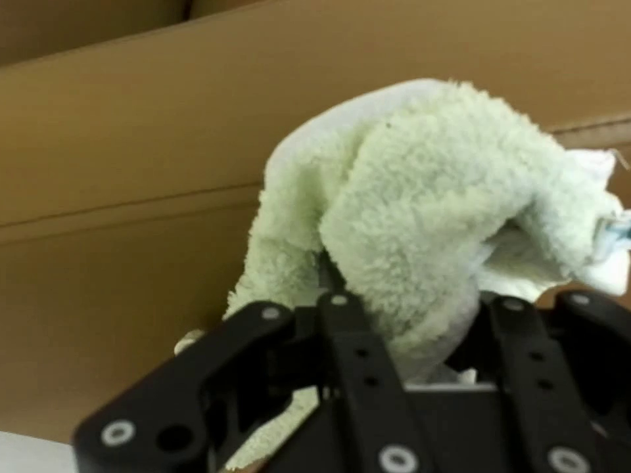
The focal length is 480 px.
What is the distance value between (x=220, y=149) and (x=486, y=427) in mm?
115

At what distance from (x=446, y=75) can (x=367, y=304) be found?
0.254 ft

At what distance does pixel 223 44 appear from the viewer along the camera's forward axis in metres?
0.180

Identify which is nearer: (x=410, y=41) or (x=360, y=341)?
(x=360, y=341)

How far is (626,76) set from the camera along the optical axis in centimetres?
14.6

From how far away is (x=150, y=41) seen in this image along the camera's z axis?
0.636ft

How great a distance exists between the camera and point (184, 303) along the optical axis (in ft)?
0.643

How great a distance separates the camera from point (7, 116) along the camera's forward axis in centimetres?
19.4

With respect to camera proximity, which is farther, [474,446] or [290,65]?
[290,65]

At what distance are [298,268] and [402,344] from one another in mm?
39

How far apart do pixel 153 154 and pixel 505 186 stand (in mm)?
113

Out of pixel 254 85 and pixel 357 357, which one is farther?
pixel 254 85

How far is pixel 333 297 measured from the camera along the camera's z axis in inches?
5.04

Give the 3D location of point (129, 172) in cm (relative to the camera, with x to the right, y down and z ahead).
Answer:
(-6.6, -2.3, 16.6)

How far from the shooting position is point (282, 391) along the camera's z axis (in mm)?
125

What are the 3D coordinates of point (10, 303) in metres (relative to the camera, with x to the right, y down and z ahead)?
(-0.134, 0.030, 0.203)

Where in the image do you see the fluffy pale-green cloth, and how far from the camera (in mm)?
[431,196], 126 mm

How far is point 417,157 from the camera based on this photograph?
0.411ft
